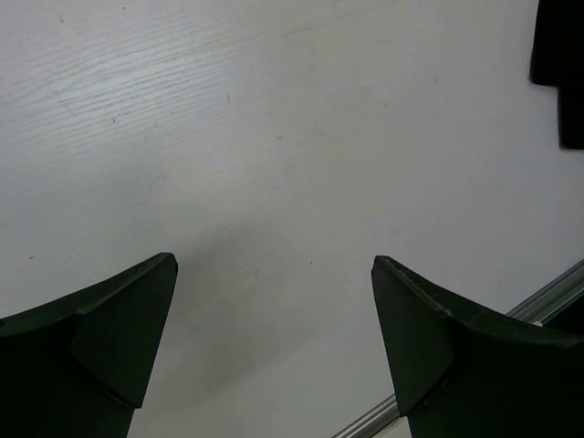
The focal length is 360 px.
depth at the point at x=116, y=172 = 268 millimeters.
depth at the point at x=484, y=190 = 404 millimeters.
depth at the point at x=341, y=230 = 344 millimeters.
